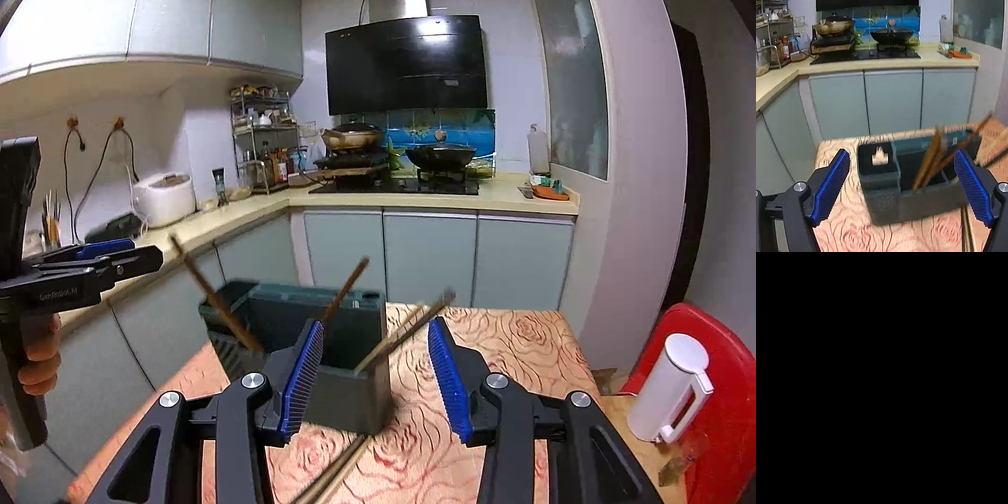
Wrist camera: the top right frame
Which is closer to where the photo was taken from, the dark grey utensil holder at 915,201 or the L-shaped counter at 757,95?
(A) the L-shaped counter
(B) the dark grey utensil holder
B
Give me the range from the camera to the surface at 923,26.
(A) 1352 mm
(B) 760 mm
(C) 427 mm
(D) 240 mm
A
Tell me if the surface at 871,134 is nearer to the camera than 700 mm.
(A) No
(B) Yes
A
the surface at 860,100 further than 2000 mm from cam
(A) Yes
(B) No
B
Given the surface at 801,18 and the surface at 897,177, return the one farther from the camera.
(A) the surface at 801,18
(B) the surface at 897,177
A
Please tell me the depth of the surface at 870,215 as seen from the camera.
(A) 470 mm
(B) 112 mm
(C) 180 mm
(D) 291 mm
D
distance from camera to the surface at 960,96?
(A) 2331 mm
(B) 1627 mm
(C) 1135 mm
C
